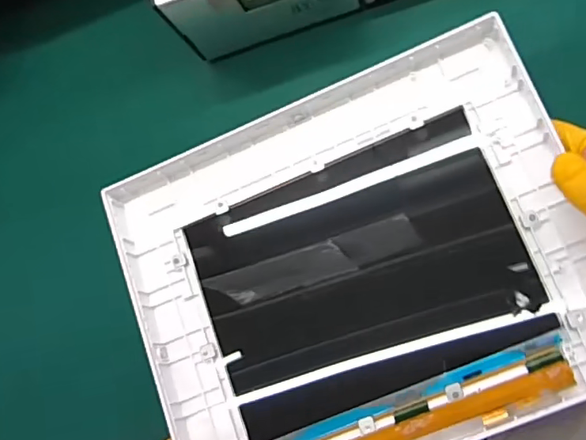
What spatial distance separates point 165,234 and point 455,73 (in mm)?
237

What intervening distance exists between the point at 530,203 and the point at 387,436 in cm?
17.6

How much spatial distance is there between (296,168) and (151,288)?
0.138 metres

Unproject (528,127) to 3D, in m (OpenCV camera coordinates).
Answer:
(0.158, -0.062, 0.338)

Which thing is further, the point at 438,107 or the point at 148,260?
the point at 148,260

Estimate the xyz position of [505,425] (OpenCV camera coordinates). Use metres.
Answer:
(0.125, 0.121, 0.281)

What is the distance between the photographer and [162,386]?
35.7cm

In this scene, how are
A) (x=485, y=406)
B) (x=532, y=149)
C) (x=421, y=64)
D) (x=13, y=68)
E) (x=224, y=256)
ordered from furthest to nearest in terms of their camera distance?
(x=224, y=256) > (x=13, y=68) > (x=421, y=64) > (x=532, y=149) > (x=485, y=406)

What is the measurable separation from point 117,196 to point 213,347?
13.4 centimetres

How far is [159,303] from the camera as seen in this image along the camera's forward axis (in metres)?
0.387

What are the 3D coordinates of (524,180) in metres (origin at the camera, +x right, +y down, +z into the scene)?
(0.152, -0.026, 0.329)

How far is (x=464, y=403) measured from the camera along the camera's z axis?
297 mm

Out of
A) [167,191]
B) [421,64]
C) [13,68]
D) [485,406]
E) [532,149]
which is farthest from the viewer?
[13,68]

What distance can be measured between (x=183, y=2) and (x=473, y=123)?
198mm

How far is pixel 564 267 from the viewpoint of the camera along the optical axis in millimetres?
309

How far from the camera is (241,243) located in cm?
123.2

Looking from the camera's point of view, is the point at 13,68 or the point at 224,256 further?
the point at 224,256

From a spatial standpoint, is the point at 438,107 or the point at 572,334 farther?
the point at 438,107

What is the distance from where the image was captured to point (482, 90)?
358mm

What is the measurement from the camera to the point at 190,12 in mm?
363

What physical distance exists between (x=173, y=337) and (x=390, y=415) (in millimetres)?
163

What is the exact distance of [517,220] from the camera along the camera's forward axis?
0.323 m

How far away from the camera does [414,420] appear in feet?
0.995
